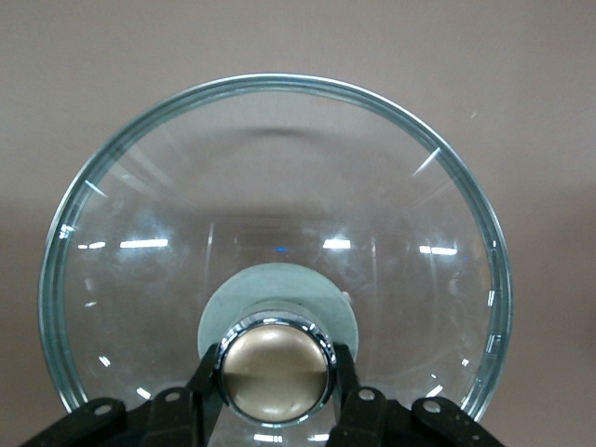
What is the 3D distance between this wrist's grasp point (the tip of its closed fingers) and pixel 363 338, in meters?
0.135

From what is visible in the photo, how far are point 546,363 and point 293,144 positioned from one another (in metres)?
0.284

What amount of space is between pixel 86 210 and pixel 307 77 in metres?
0.135

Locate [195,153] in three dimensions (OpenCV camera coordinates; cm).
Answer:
(-7.8, -5.4, 26.4)

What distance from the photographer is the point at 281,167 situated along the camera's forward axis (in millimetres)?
271

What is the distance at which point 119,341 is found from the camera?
23.7cm

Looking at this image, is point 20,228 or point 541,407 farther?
point 541,407

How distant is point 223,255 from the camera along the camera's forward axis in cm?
27.9

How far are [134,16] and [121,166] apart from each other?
0.409 ft

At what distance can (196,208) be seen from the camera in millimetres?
270

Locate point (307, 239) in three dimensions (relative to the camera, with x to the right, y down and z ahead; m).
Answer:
(0.005, 0.010, 0.282)

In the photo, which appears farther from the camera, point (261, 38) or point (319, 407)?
point (261, 38)

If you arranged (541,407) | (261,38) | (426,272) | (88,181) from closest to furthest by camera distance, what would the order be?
(88,181) → (261,38) → (426,272) → (541,407)

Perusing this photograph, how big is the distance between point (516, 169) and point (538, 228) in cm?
5.2

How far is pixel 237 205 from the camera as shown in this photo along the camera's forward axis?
0.274 metres

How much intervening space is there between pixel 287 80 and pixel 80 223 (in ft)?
0.428

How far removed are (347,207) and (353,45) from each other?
118 millimetres

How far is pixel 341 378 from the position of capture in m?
0.130

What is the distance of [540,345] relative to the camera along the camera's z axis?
1.003ft

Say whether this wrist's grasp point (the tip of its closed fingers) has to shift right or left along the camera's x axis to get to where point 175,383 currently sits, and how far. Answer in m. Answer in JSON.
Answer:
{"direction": "left", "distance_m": 0.077}

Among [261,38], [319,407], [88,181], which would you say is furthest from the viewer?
[261,38]

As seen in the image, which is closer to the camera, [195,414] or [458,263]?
[195,414]

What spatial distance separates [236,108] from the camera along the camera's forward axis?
0.857ft

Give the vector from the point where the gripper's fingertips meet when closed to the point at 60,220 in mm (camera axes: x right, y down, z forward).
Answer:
(-110, -66, 15)

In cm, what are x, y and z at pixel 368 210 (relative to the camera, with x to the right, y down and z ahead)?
(5.2, -1.3, 27.9)

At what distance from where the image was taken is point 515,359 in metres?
0.306

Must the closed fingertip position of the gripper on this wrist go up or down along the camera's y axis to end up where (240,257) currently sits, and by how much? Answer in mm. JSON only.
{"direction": "up", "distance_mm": 39}
